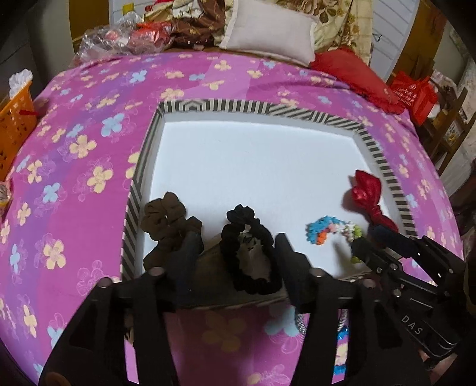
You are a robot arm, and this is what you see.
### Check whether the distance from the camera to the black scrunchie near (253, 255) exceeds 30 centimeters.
No

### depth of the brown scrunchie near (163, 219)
In this image, the depth of the brown scrunchie near (163, 219) is roughly 14.4 centimeters.

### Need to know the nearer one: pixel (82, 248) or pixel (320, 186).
Between pixel (82, 248) and pixel (320, 186), the lens is nearest to pixel (82, 248).

